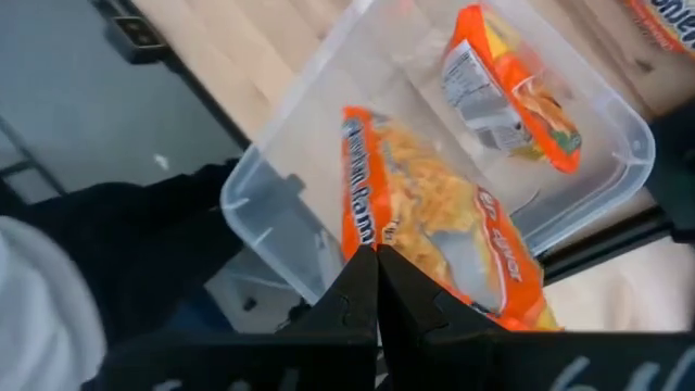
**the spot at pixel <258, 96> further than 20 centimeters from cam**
yes

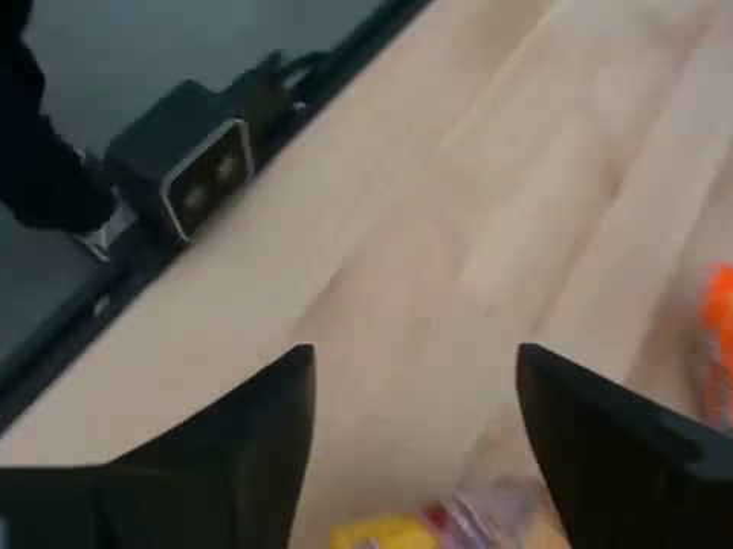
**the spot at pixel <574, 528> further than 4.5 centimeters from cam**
yes

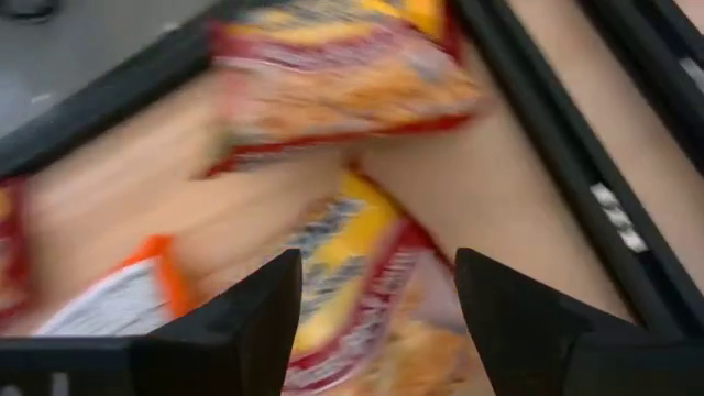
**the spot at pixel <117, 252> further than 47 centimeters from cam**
no

